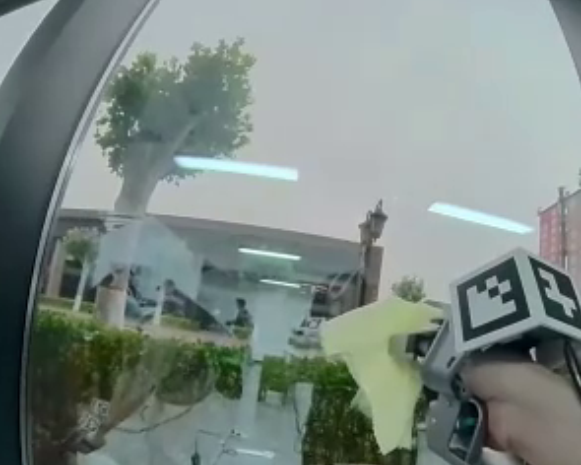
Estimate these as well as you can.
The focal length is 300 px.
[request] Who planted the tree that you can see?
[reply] I can't tell from the photo who planted it.
[request] For this image, is the camera closer to the spot at (x=455, y=383) or not, when compared with the spot at (x=532, y=410)?
[reply] No.
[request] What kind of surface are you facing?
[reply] A glass window.
[request] Camera-wise, the marker cube @ (x=518, y=300) or the cloth @ (x=373, y=363), which is closer? Reply in plain English.
[reply] The marker cube is closest.
[request] Find the distance between the spot at (x=359, y=326) and the camera. Reply in plain English.
[reply] 12.6 inches from the camera.
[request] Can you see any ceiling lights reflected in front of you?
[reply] Yes, several.
